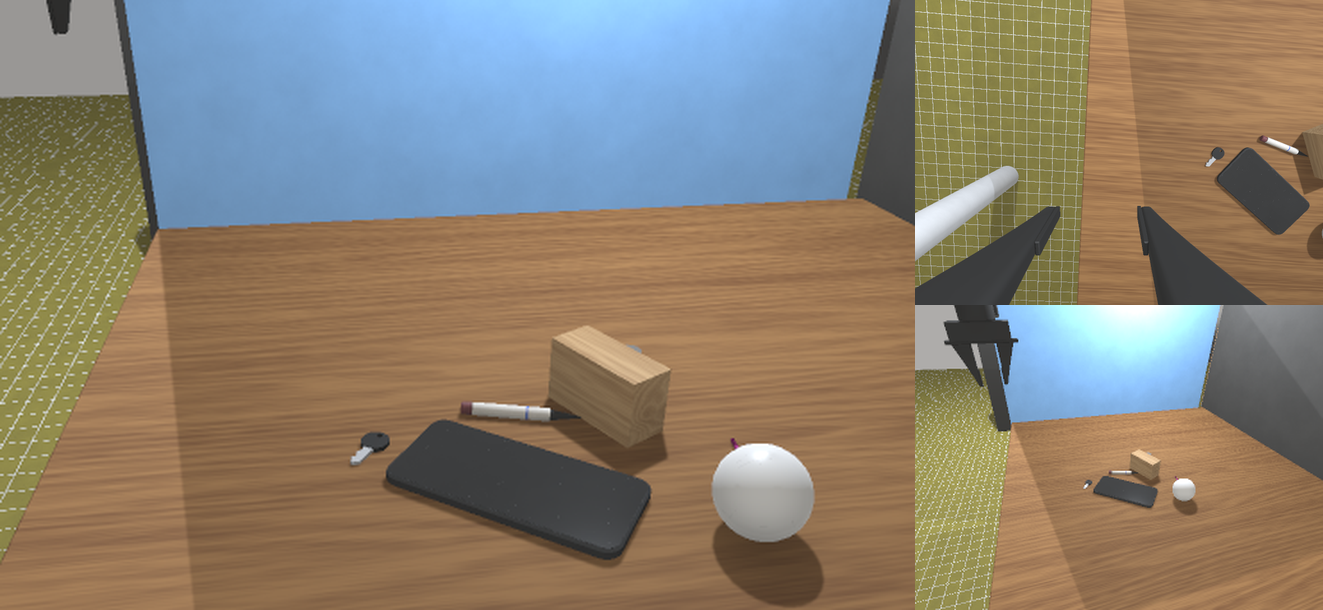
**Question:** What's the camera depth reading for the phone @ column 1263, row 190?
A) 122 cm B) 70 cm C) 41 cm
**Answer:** C) 41 cm

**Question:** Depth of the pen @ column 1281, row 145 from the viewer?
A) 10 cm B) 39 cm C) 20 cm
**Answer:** B) 39 cm

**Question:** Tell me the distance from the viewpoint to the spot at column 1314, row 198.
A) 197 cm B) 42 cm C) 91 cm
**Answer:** B) 42 cm

